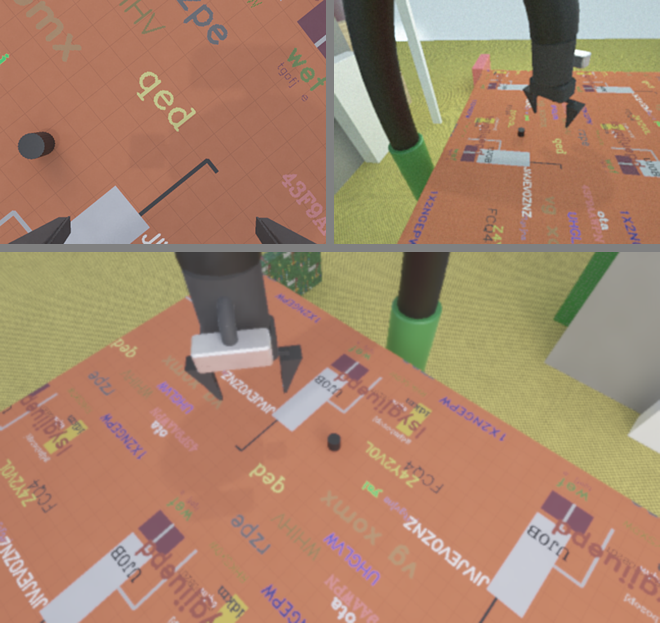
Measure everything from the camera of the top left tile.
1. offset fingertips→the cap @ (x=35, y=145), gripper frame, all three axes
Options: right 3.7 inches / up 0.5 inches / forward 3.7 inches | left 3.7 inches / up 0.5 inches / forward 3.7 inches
left 3.7 inches / up 0.5 inches / forward 3.7 inches
